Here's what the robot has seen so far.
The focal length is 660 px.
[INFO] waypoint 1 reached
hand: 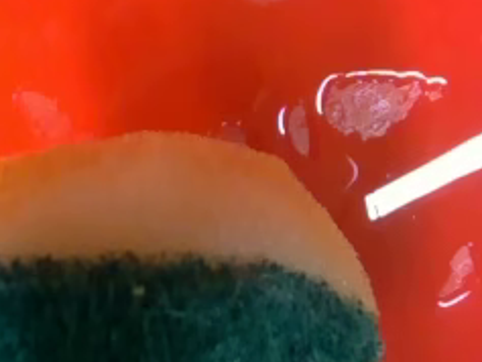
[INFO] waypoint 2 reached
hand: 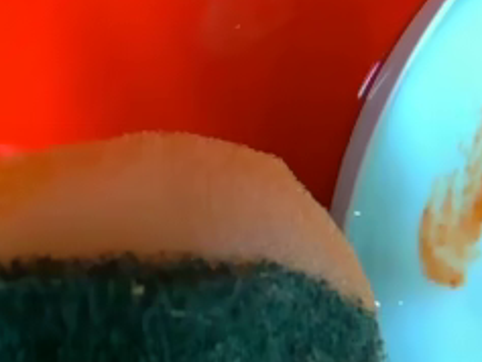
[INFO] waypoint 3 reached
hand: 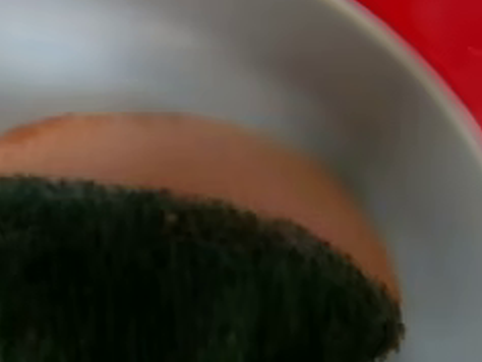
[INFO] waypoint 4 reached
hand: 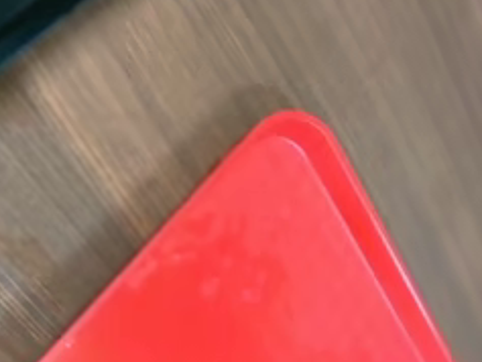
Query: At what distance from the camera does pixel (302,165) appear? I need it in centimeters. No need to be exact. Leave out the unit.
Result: 41
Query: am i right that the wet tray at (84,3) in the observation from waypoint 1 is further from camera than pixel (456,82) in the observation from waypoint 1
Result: no
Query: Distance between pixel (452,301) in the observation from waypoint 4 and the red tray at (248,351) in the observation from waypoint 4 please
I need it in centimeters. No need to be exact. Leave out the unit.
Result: 21
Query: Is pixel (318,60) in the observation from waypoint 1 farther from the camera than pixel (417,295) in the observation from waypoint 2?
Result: no
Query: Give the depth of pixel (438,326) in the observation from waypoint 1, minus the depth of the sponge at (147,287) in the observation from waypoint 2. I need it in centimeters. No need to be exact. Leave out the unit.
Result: 13
